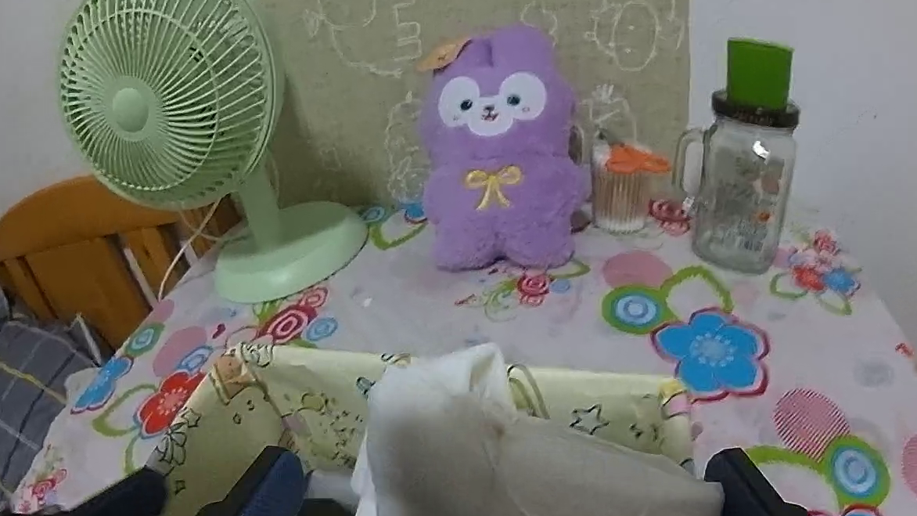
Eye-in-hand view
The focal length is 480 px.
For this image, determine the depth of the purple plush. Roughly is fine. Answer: About 366 millimetres
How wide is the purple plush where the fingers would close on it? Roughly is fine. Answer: About 116 millimetres
